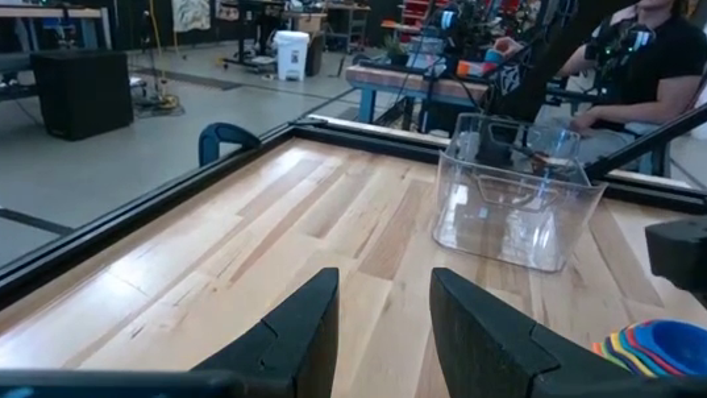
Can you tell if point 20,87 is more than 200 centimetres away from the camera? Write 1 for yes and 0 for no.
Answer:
1
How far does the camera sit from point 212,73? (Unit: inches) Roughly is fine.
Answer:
191 inches
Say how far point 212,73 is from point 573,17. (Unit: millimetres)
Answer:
4868 millimetres
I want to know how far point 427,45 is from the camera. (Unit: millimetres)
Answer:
1806 millimetres
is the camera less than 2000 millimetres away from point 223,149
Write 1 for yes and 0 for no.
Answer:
1
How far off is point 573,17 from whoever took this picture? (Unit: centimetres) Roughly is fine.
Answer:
51 centimetres
